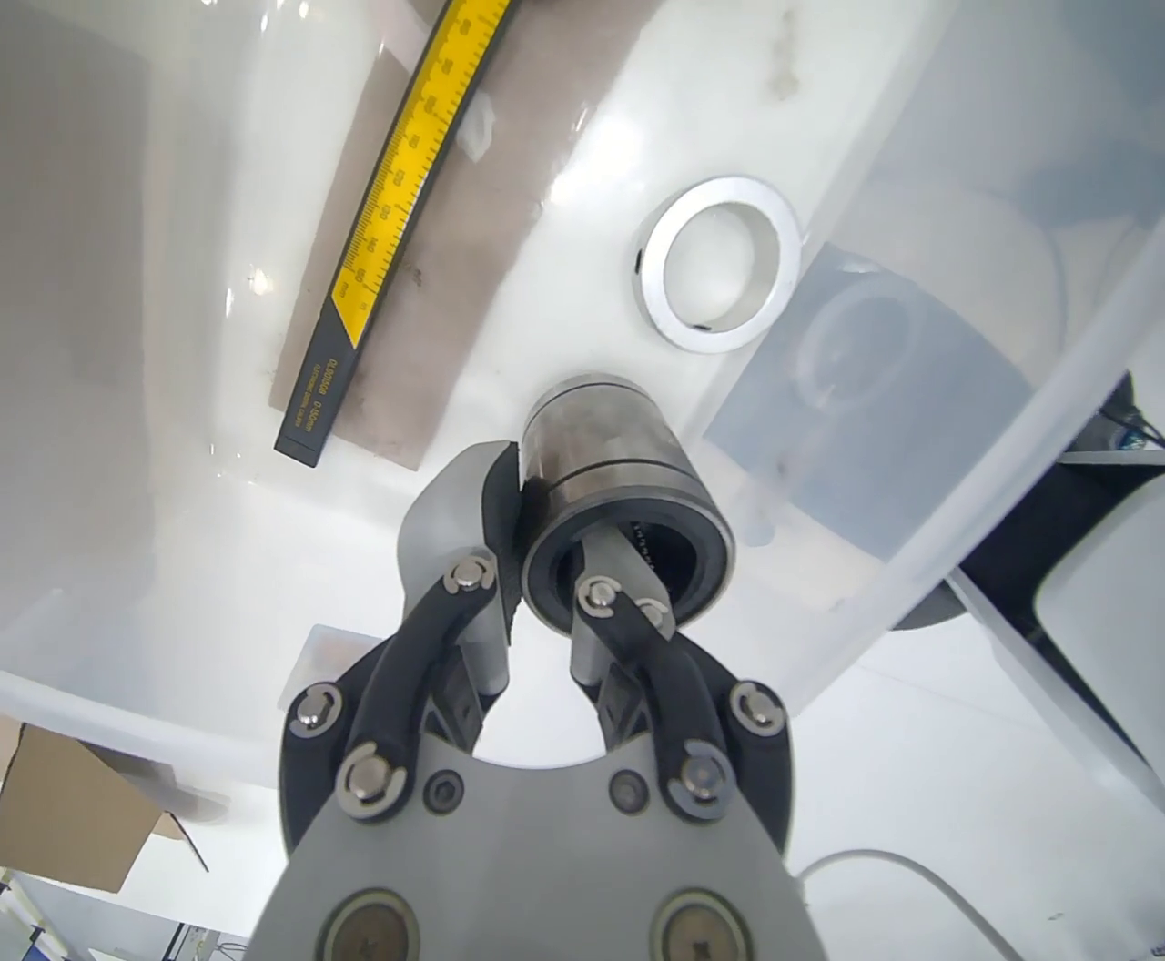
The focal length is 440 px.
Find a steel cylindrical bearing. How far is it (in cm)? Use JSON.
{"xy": [628, 484], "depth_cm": 10.9}
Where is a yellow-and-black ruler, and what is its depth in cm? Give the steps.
Pixel: (400, 191)
Edge pixels: (357, 208), (411, 232)
Span in the image = sqrt((411 - 357)**2 + (232 - 208)**2) = 59 px
True span ~ 1.7 cm
Distance = focal length * true span / span in the image = 440 * 1.7 / 59 = 12.7 cm
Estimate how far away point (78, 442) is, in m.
0.161
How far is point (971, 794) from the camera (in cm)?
175.2
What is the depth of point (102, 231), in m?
0.128
